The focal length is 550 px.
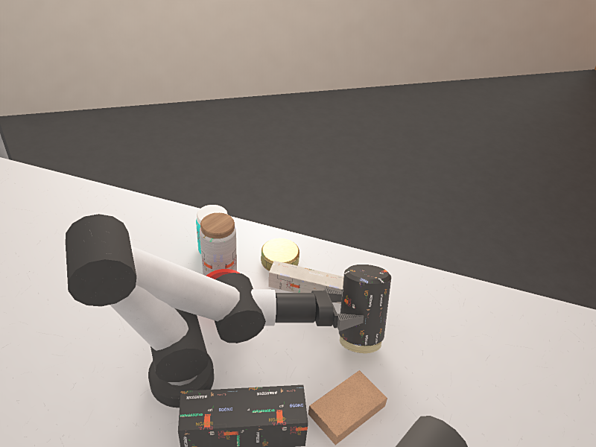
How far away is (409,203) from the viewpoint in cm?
278.1

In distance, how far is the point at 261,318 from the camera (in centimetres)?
96.9

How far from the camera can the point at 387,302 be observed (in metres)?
1.006

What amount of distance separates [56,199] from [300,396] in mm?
824

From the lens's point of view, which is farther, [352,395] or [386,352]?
[386,352]

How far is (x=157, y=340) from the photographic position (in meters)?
0.852

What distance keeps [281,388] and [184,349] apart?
174 millimetres

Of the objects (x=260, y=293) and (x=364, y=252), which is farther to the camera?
(x=364, y=252)

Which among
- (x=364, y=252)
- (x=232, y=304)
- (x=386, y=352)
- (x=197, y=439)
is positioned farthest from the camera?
(x=364, y=252)

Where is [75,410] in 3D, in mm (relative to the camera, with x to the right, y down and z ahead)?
(-377, 316, 937)

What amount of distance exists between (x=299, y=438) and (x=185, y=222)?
613 mm

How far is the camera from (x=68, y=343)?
1038mm

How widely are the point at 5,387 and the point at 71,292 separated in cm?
38.4

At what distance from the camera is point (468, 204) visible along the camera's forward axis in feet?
9.183

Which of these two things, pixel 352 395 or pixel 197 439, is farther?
pixel 352 395

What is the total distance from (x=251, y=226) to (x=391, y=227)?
142.1 cm

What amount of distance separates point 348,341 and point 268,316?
0.521 feet

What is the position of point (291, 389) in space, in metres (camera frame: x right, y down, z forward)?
(-0.010, 0.272, 0.908)

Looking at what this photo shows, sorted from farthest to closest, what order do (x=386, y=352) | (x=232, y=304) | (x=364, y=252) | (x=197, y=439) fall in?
(x=364, y=252)
(x=386, y=352)
(x=232, y=304)
(x=197, y=439)

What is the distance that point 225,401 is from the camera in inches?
34.82

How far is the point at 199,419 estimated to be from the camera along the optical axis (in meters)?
0.859

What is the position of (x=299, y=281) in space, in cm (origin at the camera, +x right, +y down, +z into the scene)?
(0.4, 11.9, 113.9)

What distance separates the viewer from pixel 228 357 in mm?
1034
